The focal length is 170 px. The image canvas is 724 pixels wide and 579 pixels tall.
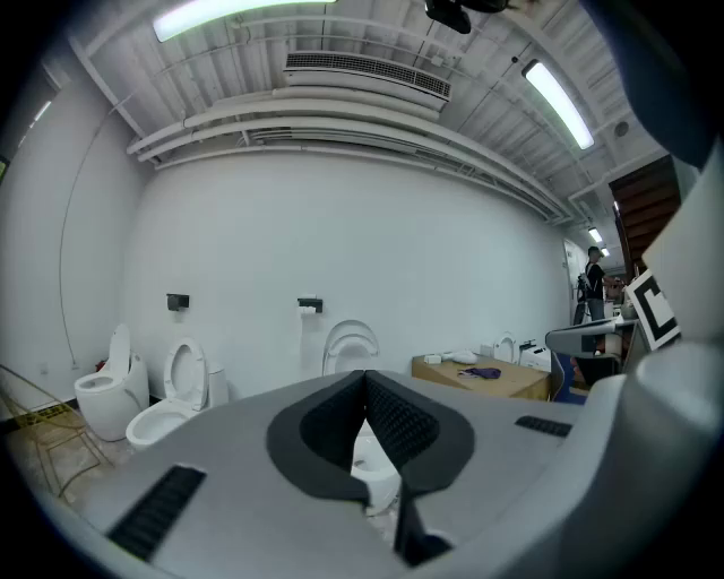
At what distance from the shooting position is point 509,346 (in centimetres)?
125.4

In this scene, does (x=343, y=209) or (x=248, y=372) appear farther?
(x=343, y=209)

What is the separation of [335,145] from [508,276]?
231.5cm

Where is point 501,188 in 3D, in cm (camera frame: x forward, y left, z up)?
(158.9, -171.5, 126.6)

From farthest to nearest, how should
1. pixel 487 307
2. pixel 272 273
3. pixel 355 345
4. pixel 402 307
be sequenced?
pixel 487 307, pixel 402 307, pixel 272 273, pixel 355 345

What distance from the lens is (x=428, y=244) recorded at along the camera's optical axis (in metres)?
1.449

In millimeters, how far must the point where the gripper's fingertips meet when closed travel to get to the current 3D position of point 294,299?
1182

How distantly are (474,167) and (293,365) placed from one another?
2.601m

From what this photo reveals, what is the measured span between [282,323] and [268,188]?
1.128 m

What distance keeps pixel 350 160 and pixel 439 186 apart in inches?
37.58

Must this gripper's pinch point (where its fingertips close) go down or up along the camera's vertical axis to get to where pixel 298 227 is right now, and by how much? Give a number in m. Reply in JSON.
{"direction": "up", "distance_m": 0.538}

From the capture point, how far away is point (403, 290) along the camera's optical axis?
1.355 meters

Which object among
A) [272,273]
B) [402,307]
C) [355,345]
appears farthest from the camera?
[402,307]

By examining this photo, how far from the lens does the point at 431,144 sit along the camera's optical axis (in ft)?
3.907

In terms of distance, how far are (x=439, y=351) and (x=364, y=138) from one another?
2.010 m

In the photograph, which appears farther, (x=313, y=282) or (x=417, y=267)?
(x=417, y=267)

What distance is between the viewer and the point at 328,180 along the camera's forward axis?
4.345 ft

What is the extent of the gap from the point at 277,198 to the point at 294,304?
2.903ft

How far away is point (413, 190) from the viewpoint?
58.43 inches

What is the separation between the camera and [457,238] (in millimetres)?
1531

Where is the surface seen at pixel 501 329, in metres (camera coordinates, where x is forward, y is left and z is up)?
(1.555, -1.519, -0.431)

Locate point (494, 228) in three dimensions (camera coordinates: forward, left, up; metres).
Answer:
(1.680, -1.567, 0.732)

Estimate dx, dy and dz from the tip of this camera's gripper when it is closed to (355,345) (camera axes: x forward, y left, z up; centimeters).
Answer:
(87.7, 5.0, -27.4)

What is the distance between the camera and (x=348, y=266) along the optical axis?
128.5 cm

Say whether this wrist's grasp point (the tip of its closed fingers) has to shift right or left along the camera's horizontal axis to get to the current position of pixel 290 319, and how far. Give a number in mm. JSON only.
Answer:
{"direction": "left", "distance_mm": 527}

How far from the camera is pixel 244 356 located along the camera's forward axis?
1.062m

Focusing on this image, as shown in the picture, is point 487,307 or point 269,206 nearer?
point 269,206
